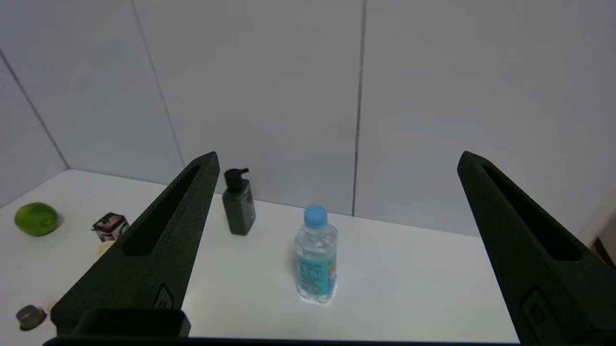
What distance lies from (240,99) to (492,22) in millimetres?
410

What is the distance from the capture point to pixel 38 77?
69.0cm

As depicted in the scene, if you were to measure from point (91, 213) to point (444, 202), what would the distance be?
0.769 metres

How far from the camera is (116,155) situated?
2.569 feet

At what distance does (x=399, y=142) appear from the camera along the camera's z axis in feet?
1.774

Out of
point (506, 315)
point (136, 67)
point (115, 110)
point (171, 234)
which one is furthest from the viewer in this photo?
point (115, 110)

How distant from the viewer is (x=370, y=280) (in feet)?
1.816

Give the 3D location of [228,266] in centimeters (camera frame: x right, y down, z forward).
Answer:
(-15.2, 16.7, 58.5)

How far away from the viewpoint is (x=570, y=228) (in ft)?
1.801

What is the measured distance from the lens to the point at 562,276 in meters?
0.071

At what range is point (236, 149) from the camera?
0.659m

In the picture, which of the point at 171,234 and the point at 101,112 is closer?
the point at 171,234

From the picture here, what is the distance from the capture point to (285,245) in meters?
0.628

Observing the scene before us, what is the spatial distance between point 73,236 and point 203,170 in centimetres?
72.1

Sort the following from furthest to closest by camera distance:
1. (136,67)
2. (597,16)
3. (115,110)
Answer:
(115,110), (136,67), (597,16)

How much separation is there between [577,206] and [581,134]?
0.143 metres

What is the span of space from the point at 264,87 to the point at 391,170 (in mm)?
274

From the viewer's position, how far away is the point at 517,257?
86 mm

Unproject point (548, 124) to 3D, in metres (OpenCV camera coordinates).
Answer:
(0.349, -0.077, 0.454)

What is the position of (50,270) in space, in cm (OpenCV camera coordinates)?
(-48.3, 17.3, 57.7)

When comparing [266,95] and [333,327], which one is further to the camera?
[266,95]

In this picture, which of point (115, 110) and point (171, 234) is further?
point (115, 110)

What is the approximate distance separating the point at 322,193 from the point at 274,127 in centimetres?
17.5
